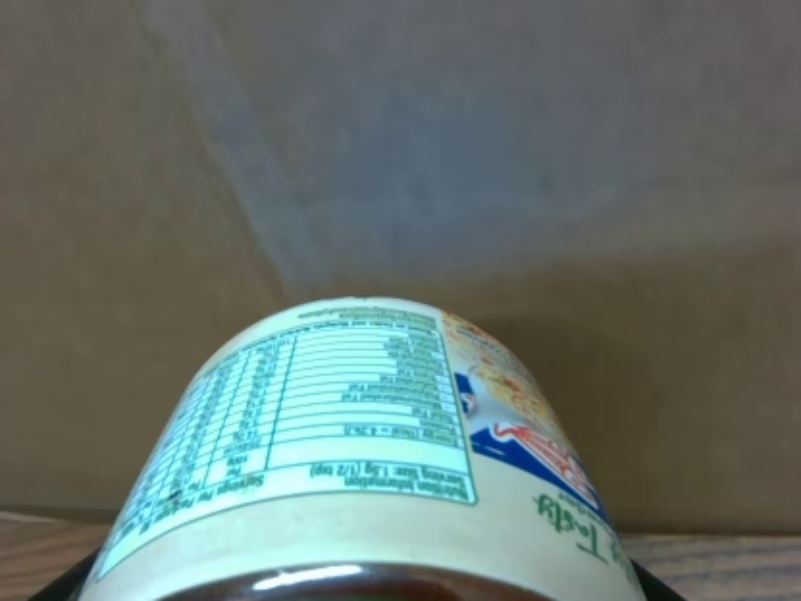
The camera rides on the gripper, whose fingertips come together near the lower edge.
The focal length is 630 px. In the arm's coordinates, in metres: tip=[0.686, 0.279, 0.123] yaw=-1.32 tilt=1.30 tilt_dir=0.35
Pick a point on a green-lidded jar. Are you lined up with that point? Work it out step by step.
Green-lidded jar: pixel (364, 542)
Going straight down, the gripper lands at: (368, 573)
Offset right in the picture ≈ 0.012 m
Offset up in the picture ≈ -0.015 m (measured in the arm's xy plane; from this camera angle, the point appears above the landing spot)
Picture right, in the arm's axes = (cos(yaw), sin(yaw)) = (cos(-1.32), sin(-1.32)) = (0.248, -0.969)
Picture up, in the arm's axes = (-sin(yaw), cos(yaw)) = (0.969, 0.248)
Move = offset right × picture right + offset up × picture up = 0.012 × (0.248, -0.969) + (-0.015) × (0.969, 0.248) = (-0.012, -0.015) m
Target = tip + move = (0.686, 0.279) + (-0.012, -0.015) = (0.674, 0.264) m
Distance to move = √((-0.012)² + (-0.015)²) = 0.019 m
Lined up (within 0.02 m)? 0.019 < 0.02, so yes
